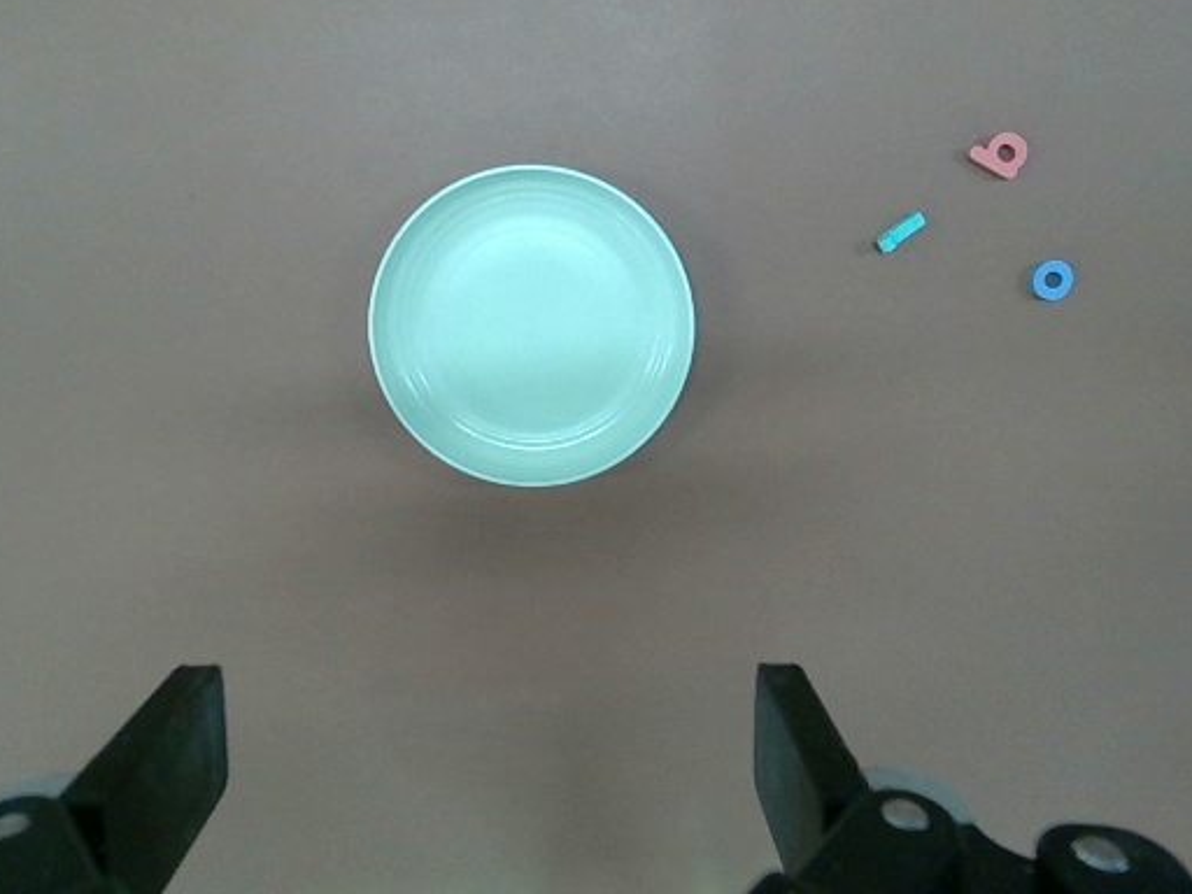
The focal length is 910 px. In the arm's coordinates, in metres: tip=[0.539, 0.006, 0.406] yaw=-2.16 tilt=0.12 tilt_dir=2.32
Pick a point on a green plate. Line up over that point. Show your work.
Green plate: at (529, 322)
Going straight down, the gripper lands at: (551, 310)
Offset right in the image ≈ -0.014 m
Offset up in the image ≈ -0.007 m
Image right, in the arm's axes = (cos(yaw), sin(yaw)) = (cos(-2.16), sin(-2.16)) = (-0.556, -0.831)
Image up, in the arm's axes = (-sin(yaw), cos(yaw)) = (0.831, -0.556)
Move = offset right × image right + offset up × image up = -0.014 × (-0.556, -0.831) + (-0.007) × (0.831, -0.556) = (0.002, 0.016) m
Target = tip + move = (0.539, 0.006) + (0.002, 0.016) = (0.541, 0.022) m
Length of the move = √(0.002² + 0.016²) = 0.016 m
Lined up to begin with (within 0.02 m)? 0.016 < 0.02, so yes
